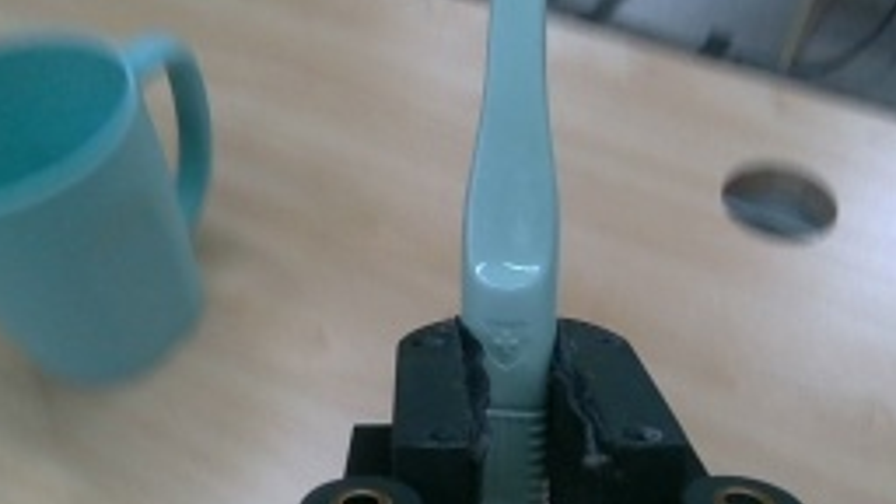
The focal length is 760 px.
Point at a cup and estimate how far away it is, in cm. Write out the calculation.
Position in the image: (8, 162)
Endpoints: (28, 36), (28, 355)
Size in the image = 355 - 36 = 319 px
Actual size ≈ 11.0 cm
Distance = focal length · actual size / size in the image = 760 · 11.0 / 319 = 26.2 cm
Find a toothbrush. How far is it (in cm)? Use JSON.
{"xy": [512, 218], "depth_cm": 9.2}
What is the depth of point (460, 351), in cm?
9.3
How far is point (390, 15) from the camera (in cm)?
43.7
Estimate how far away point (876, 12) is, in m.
1.598
